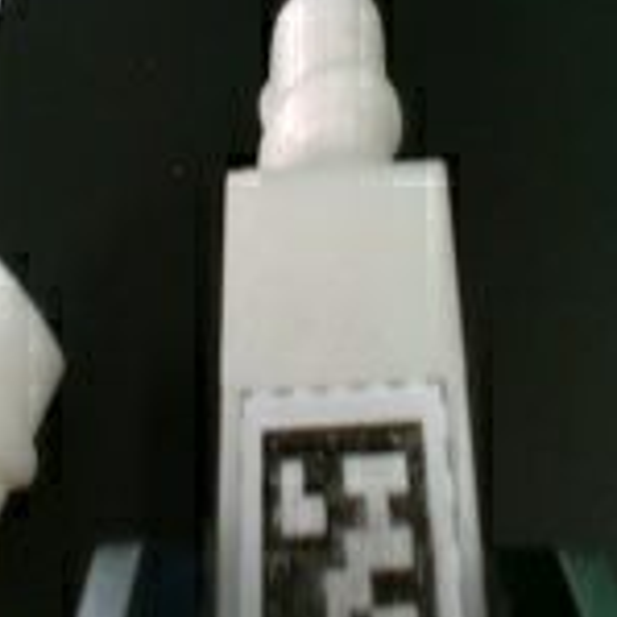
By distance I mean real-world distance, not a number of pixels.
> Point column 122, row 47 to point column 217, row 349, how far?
About 1.8 inches.
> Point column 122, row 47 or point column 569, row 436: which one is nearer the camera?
Point column 569, row 436.
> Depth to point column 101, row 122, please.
About 5.2 inches.
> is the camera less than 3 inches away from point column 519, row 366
No.
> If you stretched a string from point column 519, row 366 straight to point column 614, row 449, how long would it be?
About 0.7 inches.
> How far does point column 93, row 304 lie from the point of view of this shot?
About 4.7 inches.
